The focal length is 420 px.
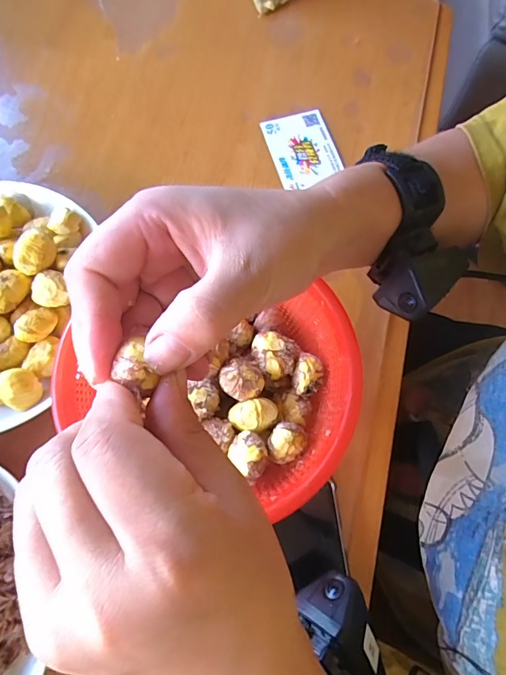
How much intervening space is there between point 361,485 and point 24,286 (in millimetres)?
255

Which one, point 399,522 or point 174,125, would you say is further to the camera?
point 174,125

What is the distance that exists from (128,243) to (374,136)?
286mm

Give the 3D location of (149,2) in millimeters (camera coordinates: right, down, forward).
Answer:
(-99, -323, 401)

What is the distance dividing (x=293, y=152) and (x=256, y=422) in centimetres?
23.2

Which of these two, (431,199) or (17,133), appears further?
(17,133)

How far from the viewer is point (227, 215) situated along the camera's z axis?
0.561 feet

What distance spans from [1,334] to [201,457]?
7.54 inches

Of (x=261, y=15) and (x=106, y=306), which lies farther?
(x=261, y=15)

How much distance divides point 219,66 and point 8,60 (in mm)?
191

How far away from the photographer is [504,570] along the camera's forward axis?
0.662 ft

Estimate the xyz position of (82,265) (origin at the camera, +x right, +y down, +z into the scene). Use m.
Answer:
(-0.064, -0.027, 0.161)

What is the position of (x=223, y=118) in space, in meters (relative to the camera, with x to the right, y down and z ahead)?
(-0.025, -0.191, 0.362)

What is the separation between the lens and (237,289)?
0.157 metres

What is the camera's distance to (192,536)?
11.8cm

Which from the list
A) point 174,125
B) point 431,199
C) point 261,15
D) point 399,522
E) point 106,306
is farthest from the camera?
point 261,15

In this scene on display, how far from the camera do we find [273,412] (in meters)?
0.253

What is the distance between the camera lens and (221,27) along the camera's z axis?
390mm

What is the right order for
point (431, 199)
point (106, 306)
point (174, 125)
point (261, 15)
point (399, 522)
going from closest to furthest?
point (106, 306) → point (431, 199) → point (399, 522) → point (174, 125) → point (261, 15)

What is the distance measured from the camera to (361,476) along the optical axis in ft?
0.917

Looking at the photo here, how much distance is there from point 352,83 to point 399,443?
324 mm

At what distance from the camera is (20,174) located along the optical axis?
0.348 meters

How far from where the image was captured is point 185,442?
156mm
